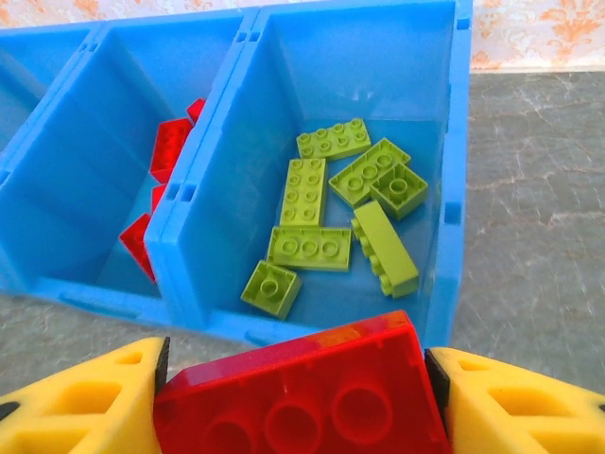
distance from the red brick located at [312, 374] to pixel [270, 92]: 25.4 centimetres
direct distance the tray located at [457, 142]–pixel [265, 34]: 16.9 centimetres
the tray located at [457, 142] range from camera: 18.8 centimetres
farther target (the red brick located at [312, 374], pixel [511, 147]): pixel [511, 147]
pixel [386, 167] camera distance: 30.3 centimetres
lens-to-pixel [444, 276] distance: 15.9 centimetres
sensor-to-pixel [348, 190] distance: 30.7 centimetres
viewer distance to pixel [265, 34]: 27.3 centimetres
